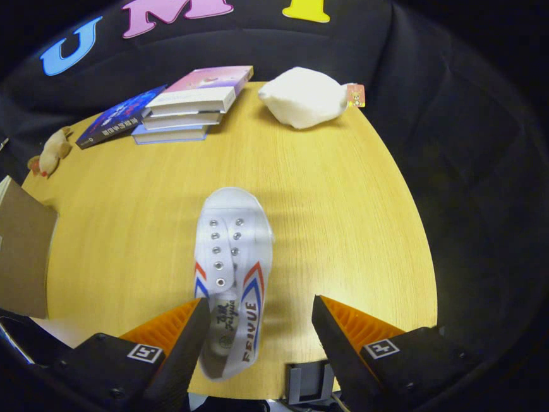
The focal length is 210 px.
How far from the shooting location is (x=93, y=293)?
0.191m

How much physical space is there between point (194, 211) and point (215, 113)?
0.676ft

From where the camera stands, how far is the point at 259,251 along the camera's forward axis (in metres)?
0.209

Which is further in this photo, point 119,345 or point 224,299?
point 224,299

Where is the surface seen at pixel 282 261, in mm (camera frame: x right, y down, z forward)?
(10, 76, 238)

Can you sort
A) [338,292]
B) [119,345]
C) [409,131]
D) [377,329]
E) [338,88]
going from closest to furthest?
[119,345], [377,329], [338,292], [338,88], [409,131]

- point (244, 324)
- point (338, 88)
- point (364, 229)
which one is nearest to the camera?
point (244, 324)

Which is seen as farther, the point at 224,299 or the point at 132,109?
the point at 132,109

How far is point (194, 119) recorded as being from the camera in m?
0.339

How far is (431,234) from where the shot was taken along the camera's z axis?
0.601 m

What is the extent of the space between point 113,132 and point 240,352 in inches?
22.18

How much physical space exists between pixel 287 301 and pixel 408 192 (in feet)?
0.936

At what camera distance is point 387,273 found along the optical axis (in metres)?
0.227

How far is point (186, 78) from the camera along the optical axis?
1.252 ft

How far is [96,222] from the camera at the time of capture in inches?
10.40

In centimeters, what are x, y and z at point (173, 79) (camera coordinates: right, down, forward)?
(-34.9, -53.3, 54.7)

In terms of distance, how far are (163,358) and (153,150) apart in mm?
426

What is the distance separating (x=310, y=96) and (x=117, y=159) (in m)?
0.424

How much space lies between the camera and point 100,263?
22.2 centimetres

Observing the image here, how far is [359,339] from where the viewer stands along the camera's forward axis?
7.7 centimetres

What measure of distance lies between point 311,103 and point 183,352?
1.316 ft

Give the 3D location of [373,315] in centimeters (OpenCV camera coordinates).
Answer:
(12.3, 14.7, 19.6)
